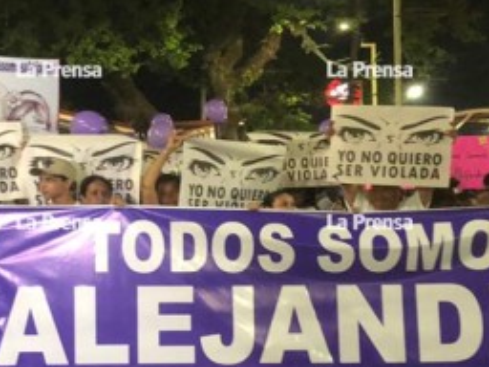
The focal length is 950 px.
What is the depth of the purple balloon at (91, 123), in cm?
844.5
